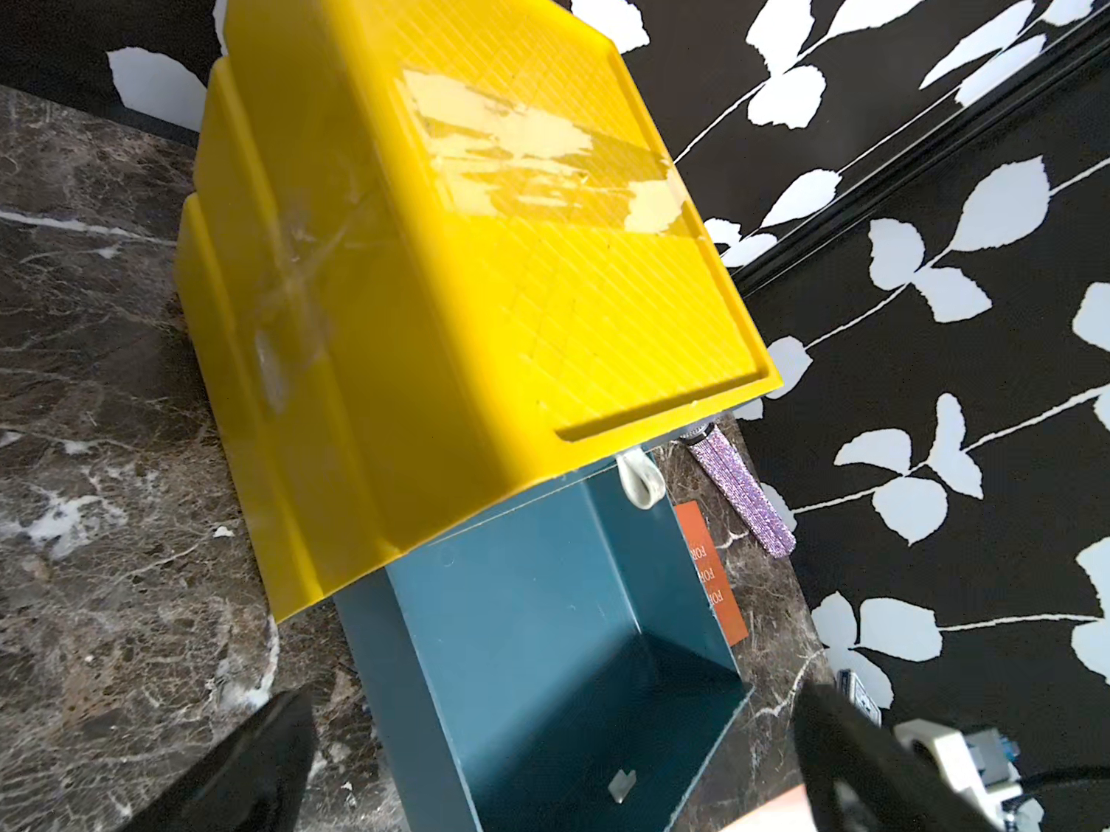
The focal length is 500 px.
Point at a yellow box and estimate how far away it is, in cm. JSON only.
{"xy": [463, 303], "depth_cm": 12.5}
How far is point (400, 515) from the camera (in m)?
0.155
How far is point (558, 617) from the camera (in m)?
0.296
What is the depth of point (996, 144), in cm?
57.8
